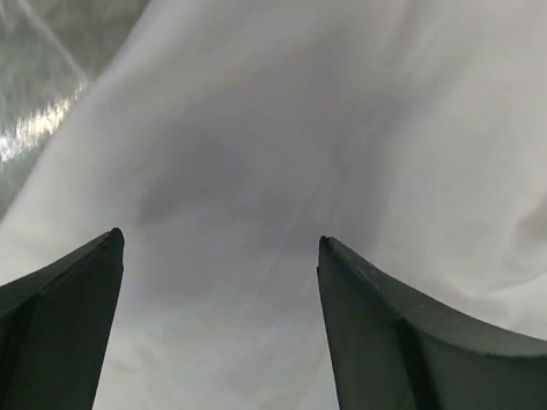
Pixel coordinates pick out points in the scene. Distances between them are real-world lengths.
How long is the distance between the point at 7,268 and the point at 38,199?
3.0cm

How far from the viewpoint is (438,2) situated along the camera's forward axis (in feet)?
0.560

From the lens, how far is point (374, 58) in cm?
17.1

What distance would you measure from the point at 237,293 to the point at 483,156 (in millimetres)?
117

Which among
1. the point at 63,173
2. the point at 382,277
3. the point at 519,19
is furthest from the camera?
the point at 519,19

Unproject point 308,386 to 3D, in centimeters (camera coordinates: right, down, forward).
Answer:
(1.5, 8.2, 20.9)

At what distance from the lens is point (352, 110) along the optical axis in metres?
0.176

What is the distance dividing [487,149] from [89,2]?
16.4 cm

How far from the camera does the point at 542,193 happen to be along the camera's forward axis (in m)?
0.206

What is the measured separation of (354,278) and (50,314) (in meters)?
0.067

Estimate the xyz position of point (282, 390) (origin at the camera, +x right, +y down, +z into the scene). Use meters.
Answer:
(0.004, 0.084, 0.207)

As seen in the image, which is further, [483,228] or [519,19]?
[483,228]

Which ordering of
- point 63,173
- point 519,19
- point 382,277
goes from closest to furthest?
point 382,277, point 63,173, point 519,19

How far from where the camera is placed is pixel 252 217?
0.180m

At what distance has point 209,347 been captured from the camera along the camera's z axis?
192 millimetres

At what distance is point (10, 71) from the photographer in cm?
14.5

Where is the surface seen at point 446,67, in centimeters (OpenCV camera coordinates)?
(6.7, -5.3, 17.9)

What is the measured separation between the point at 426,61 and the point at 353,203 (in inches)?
2.42

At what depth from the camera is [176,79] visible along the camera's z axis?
0.517 feet

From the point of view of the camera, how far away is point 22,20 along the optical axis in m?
0.141

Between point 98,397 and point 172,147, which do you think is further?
point 98,397

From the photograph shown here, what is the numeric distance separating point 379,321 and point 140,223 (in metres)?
0.109

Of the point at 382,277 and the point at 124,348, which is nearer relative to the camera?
the point at 382,277
